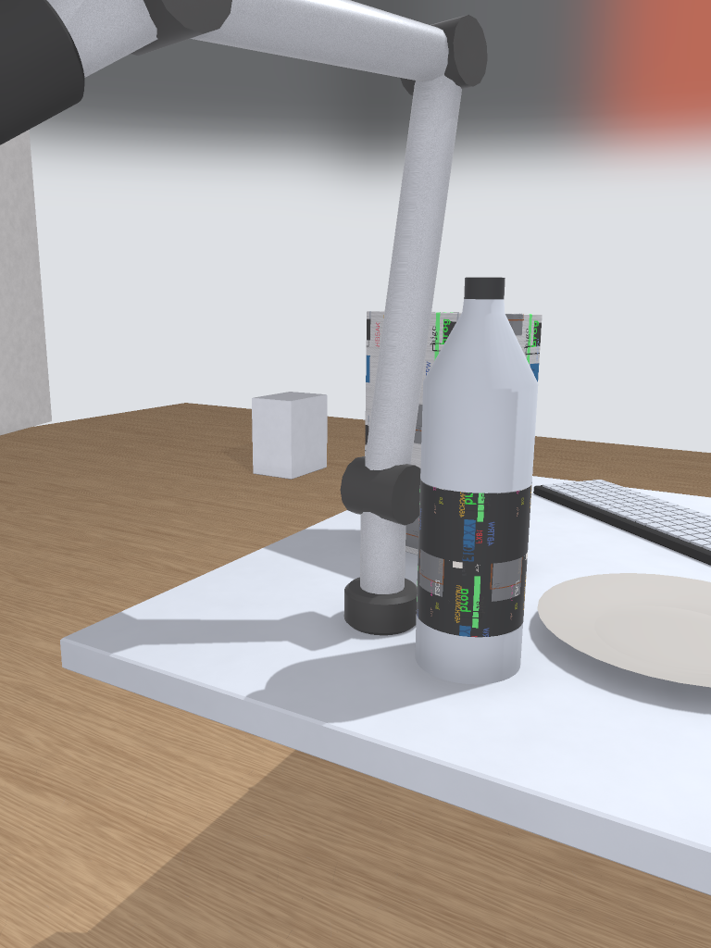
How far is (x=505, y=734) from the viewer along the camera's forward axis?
52.9 centimetres

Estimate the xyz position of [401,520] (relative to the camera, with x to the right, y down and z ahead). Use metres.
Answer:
(0.040, 0.041, 0.665)

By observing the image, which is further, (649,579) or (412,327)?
(649,579)

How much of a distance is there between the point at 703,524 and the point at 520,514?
0.516m

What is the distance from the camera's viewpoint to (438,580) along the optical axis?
1.944 feet

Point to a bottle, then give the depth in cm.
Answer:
(475, 495), 56.5 cm

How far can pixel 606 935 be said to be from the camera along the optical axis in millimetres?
1156

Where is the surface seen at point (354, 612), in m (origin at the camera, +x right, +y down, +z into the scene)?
(-0.001, 0.125, 0.688)

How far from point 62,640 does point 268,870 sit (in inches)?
31.84

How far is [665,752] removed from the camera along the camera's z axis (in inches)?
20.10

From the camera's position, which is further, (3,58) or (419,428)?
(419,428)

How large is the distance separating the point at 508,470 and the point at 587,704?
7.29 inches

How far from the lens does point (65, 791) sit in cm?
148.3

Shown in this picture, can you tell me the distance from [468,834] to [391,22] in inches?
50.74

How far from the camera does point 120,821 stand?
55.02 inches

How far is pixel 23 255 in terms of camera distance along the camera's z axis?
549.1 centimetres

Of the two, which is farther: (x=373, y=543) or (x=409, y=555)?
(x=409, y=555)

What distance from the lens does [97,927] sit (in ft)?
3.813
